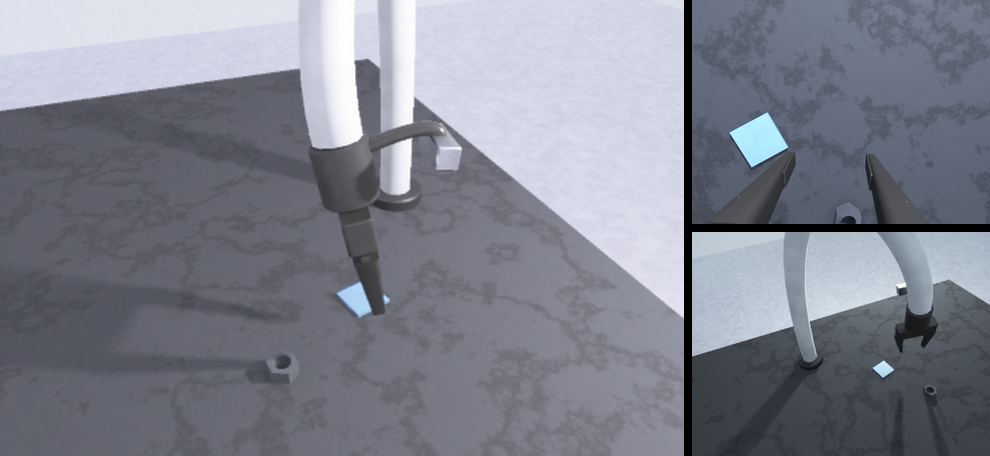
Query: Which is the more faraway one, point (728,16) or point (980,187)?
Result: point (980,187)
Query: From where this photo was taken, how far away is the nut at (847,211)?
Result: 0.24m
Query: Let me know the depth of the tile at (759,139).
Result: 0.24m
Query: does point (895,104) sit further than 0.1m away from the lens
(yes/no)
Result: yes
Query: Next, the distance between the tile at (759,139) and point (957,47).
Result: 0.28m
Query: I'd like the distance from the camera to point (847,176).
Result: 0.26m
